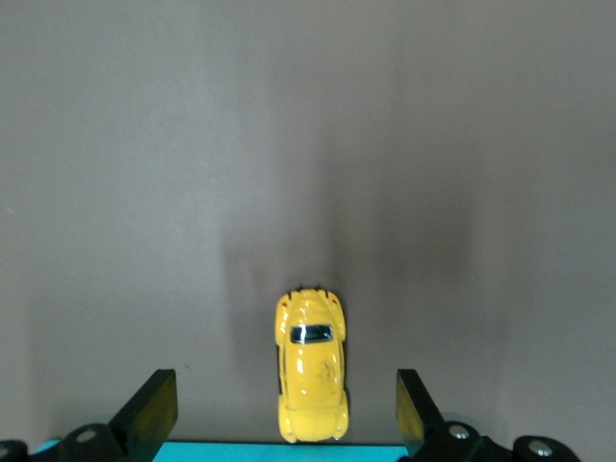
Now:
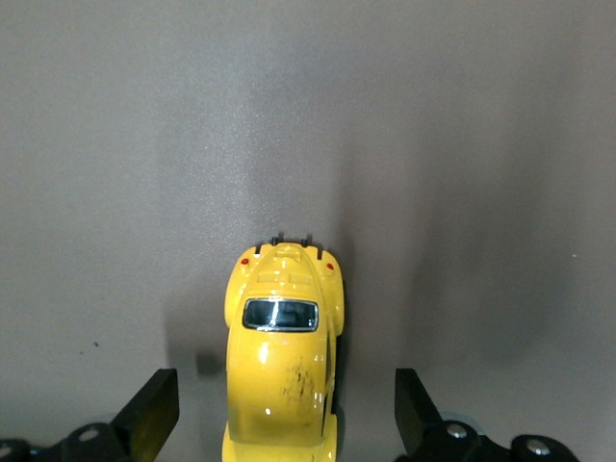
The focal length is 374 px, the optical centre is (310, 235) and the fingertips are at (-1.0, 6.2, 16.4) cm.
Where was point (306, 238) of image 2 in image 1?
[317, 284]
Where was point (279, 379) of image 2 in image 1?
[314, 369]
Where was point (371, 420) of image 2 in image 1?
[365, 392]
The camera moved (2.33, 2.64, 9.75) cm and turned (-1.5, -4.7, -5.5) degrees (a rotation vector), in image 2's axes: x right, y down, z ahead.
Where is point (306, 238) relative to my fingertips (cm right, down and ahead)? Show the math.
Same point in image 1: (317, 284)
Lens distortion: small
Without the rotation = (317, 284) rotated by (1.5, 4.7, 5.5) degrees = (343, 276)
Shift in y = 276 - 238 = 38 px
Pixels from centre = 276 - 235 = 41 px
Depth = (focal length * move down - pixels from centre * move ahead) / shift = (374 * 2.64 - 41 * 9.75) / 38 = (987.36 - 399.75) / 38 = 587.61 / 38 = 15.5 cm
Right of the camera = (x - centre x) * depth / focal length = (306 - 310) * 15.5 / 374 = -0.2 cm
Down from the camera = (y - centre y) * depth / focal length = (238 - 235) * 15.5 / 374 = 0.1 cm
Offset = (right, down, depth) - fingertips = (-0.2, 0.1, 15.5) - (-1.0, 6.2, 16.4) = (0.8, -6.1, -0.9) cm
Between the fingers? no
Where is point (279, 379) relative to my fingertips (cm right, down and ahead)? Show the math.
Same point in image 1: (314, 369)
Lens distortion: small
Without the rotation = (314, 369) rotated by (1.5, 4.7, 5.5) degrees = (332, 360)
Shift in x = 332 - 279 = 53 px
Pixels from centre = 332 - 310 = 22 px
Depth = (focal length * move right - pixels from centre * move ahead) / shift = (374 * 2.33 - 22 * 9.75) / 53 = (871.42 - 214.5) / 53 = 656.92 / 53 = 12.4 cm
Right of the camera = (x - centre x) * depth / focal length = (279 - 310) * 12.4 / 374 = -1.0 cm
Down from the camera = (y - centre y) * depth / focal length = (379 - 235) * 12.4 / 374 = 4.8 cm
Offset = (right, down, depth) - fingertips = (-1.0, 4.8, 12.4) - (-1.0, 6.2, 16.4) = (0.0, -1.4, -4.0) cm
Between the fingers? maybe
